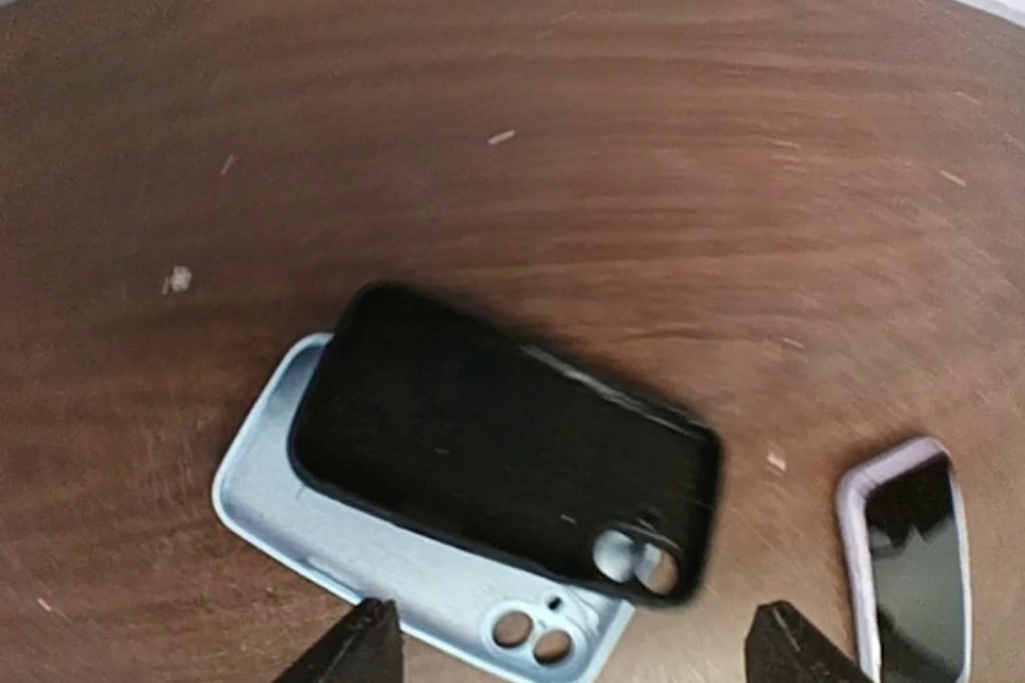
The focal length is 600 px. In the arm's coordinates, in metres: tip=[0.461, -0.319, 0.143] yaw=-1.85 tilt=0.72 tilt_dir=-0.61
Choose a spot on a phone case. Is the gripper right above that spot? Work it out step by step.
Phone case: pixel (445, 425)
Spot straight below the gripper: (495, 563)
Offset right in the picture ≈ -0.017 m
Offset up in the picture ≈ 0.044 m
Picture right, in the arm's axes = (cos(yaw), sin(yaw)) = (cos(-1.85), sin(-1.85)) = (-0.276, -0.961)
Picture up, in the arm's axes = (-sin(yaw), cos(yaw)) = (0.961, -0.276)
Move = offset right × picture right + offset up × picture up = -0.017 × (-0.276, -0.961) + 0.044 × (0.961, -0.276) = (0.047, 0.004) m
New position = tip + move = (0.461, -0.319) + (0.047, 0.004) = (0.508, -0.315) m
Distance to move = √(0.047² + 0.004²) = 0.047 m
Lined up (within 0.02 m)? 0.047 ≥ 0.02, so no
